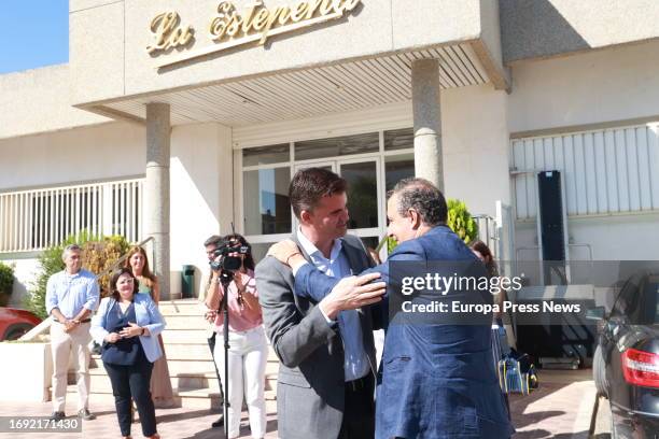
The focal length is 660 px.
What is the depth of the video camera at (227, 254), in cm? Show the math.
Edge pixels: (233, 241), (221, 271)
Actual span ≈ 22.3 cm
Span in the image = √((233 − 221)² + (271 − 241)²) = 32 px
Distance = focal length × actual span / span in the image = 660 × 22.3 / 32 = 459.9 cm
